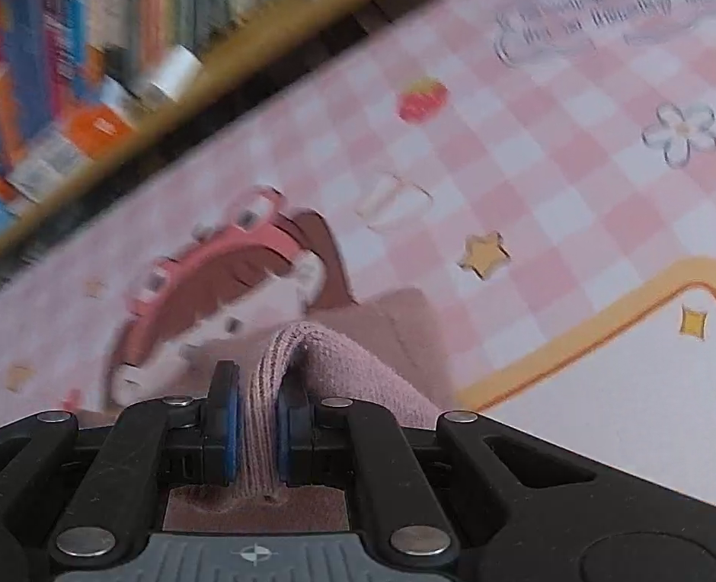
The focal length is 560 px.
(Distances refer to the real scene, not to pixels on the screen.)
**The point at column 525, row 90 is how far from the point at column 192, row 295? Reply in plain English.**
From the point at column 192, row 295 to the point at column 525, row 90 it is 25.9 centimeters.

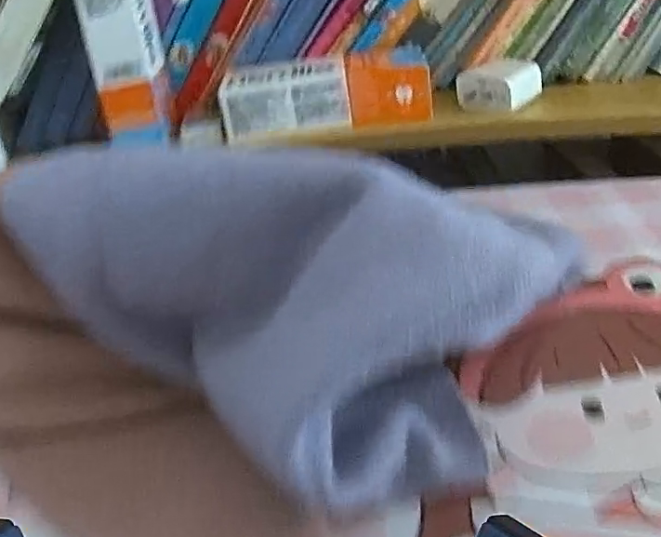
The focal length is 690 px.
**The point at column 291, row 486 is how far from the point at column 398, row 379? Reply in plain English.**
From the point at column 398, row 379 to the point at column 291, row 486 it is 8.8 centimeters.

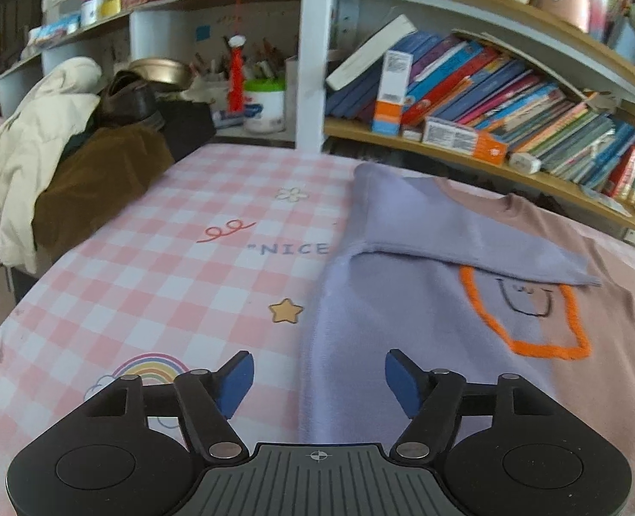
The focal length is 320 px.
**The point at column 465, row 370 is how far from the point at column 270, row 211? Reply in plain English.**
From the point at column 270, row 211 to the point at column 465, row 370 it is 25.8 centimeters.

